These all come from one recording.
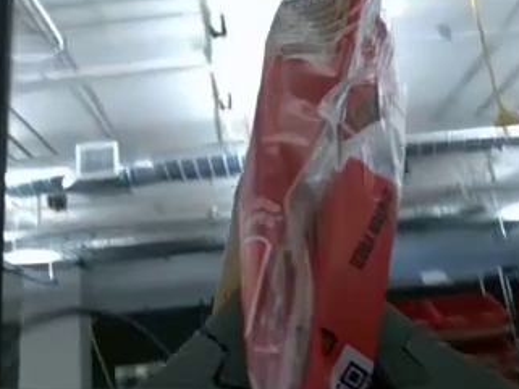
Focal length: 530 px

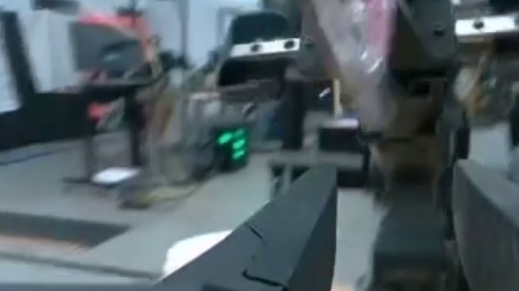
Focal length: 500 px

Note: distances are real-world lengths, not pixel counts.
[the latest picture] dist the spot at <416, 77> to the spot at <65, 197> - 470 cm
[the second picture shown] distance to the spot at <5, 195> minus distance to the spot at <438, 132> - 444 cm
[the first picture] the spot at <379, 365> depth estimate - 7 cm
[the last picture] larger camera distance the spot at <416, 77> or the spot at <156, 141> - the spot at <156, 141>
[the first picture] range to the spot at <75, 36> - 284 cm
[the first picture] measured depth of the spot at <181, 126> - 365 cm
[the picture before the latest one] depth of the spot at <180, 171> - 391 cm
